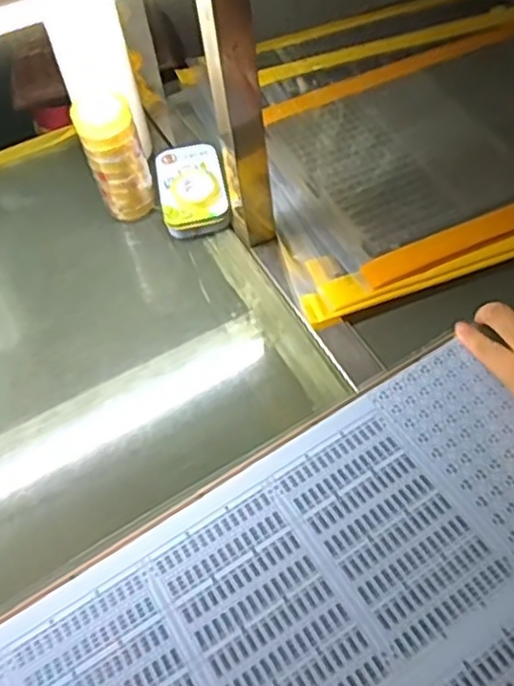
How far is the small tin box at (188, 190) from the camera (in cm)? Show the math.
Edge pixels: (183, 146), (201, 236)
Actual size ~ 9.1 cm
Size in the image = sqrt((201 - 183)**2 + (236 - 146)**2) = 92 px
Focal length ~ 700 px
Depth = focal length * actual size / size in the image = 700 * 9.1 / 92 = 69.2 cm
